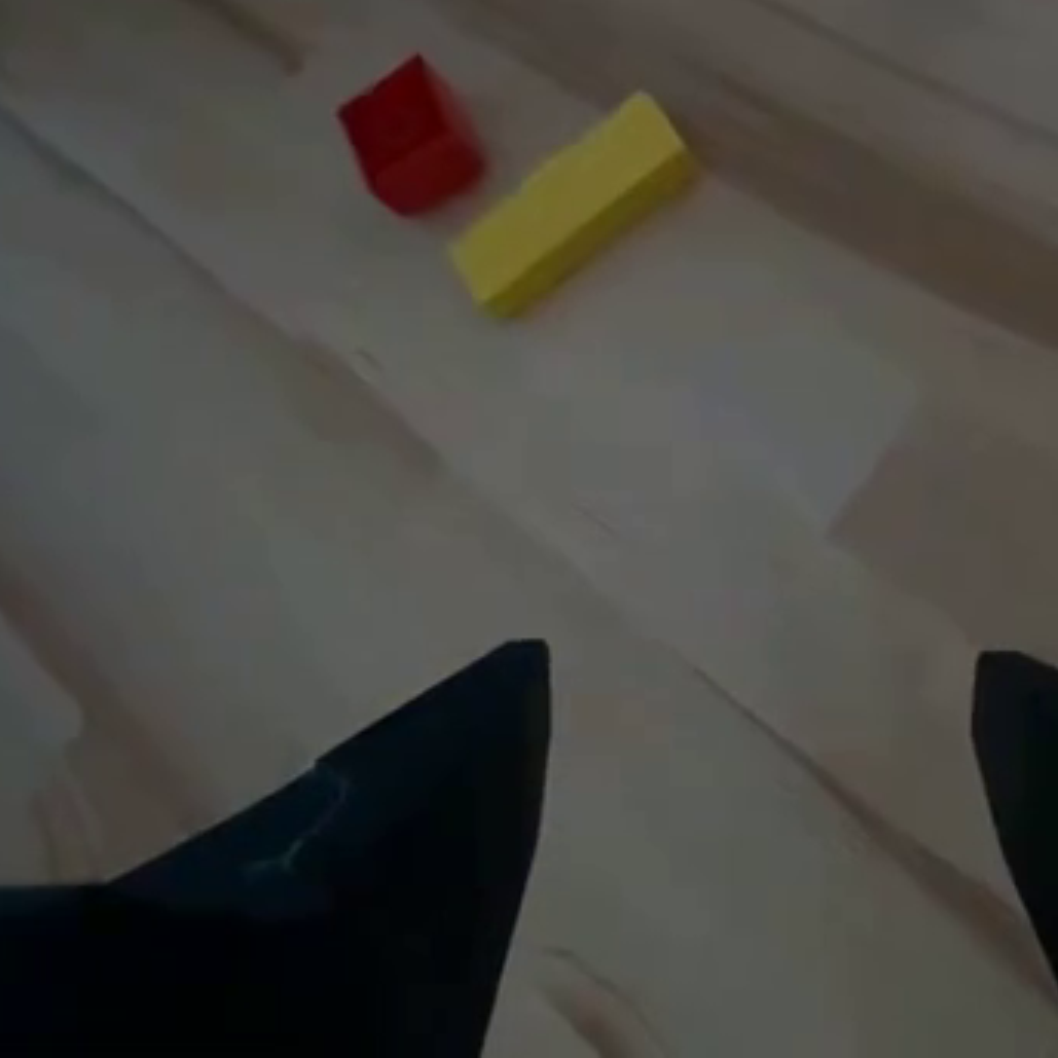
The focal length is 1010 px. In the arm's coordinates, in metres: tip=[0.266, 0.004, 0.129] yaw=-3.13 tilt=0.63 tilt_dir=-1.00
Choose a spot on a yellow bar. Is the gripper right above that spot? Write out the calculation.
Yellow bar: at (572, 202)
Where the gripper would land: (941, 677)
Error right in the image ≈ -0.093 m
Error up in the image ≈ 0.131 m
Image right, in the arm's axes = (cos(yaw), sin(yaw)) = (cos(-3.13), sin(-3.13)) = (-1.000, -0.012)
Image up, in the arm's axes = (-sin(yaw), cos(yaw)) = (0.012, -1.000)
Move = error right · image right + error up · image up = -0.093 · (-1.000, -0.012) + 0.131 · (0.012, -1.000) = (0.095, -0.130) m
New position = tip + move = (0.266, 0.004) + (0.095, -0.130) = (0.361, -0.126) m
Distance to move = √(0.095² + (-0.130)²) = 0.161 m
Lined up (within 0.02 m)? 0.161 ≥ 0.02, so no
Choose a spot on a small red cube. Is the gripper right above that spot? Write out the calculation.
Small red cube: at (402, 128)
Where the gripper would land: (941, 677)
Error right in the image ≈ -0.144 m
Error up in the image ≈ 0.159 m
Image right, in the arm's axes = (cos(yaw), sin(yaw)) = (cos(-3.13), sin(-3.13)) = (-1.000, -0.012)
Image up, in the arm's axes = (-sin(yaw), cos(yaw)) = (0.012, -1.000)
Move = error right · image right + error up · image up = -0.144 · (-1.000, -0.012) + 0.159 · (0.012, -1.000) = (0.146, -0.157) m
New position = tip + move = (0.266, 0.004) + (0.146, -0.157) = (0.412, -0.153) m
Distance to move = √(0.146² + (-0.157)²) = 0.214 m
Lined up (within 0.02 m)? 0.214 ≥ 0.02, so no
